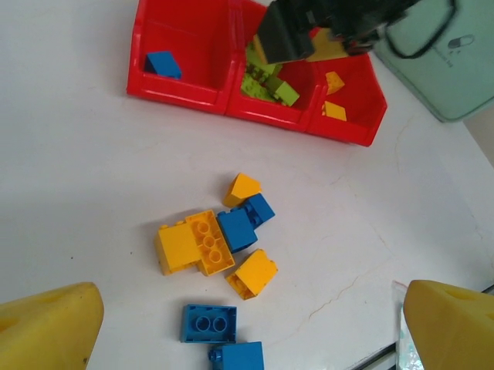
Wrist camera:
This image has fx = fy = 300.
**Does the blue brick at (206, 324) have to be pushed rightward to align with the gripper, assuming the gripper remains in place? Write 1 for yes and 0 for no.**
1

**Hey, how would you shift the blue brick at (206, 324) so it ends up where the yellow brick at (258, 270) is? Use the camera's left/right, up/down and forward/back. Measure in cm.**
4.9 cm to the right, 4.2 cm up, 2.8 cm forward.

